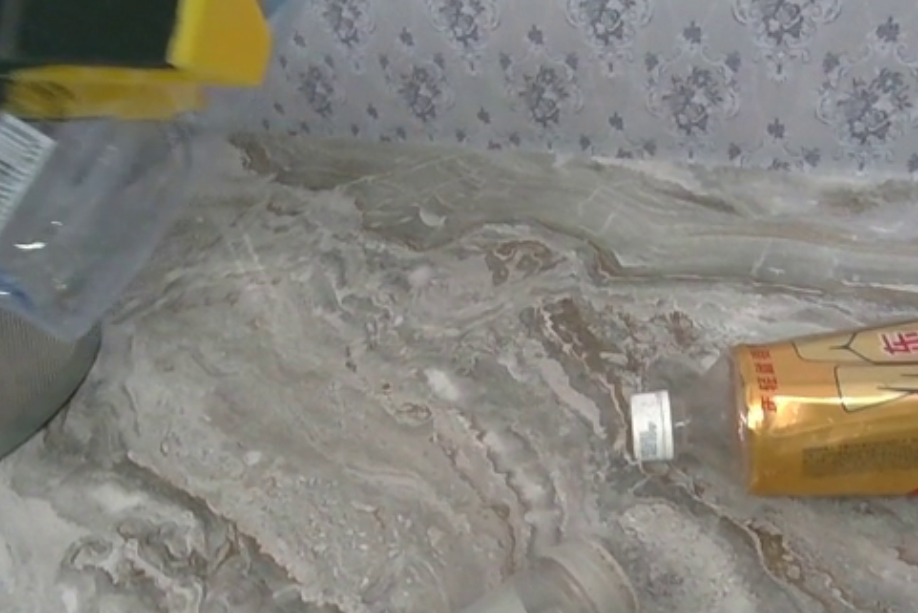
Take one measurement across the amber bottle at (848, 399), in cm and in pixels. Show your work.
True size ≈ 6.7 cm
Edge pixels: (847, 330), (851, 496)
Size in pixels = √((851 - 847)² + (496 - 330)²) = 166 px
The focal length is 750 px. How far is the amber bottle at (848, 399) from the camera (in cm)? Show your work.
Distance = focal length × true size / size in pixels = 750 × 6.7 / 166 = 30.3 cm
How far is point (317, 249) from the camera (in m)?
0.559
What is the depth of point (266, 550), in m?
0.370
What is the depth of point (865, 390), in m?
0.281
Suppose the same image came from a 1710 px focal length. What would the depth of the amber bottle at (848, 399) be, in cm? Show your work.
Distance = focal length × true size / size in pixels = 1710 × 6.7 / 166 = 69.0 cm
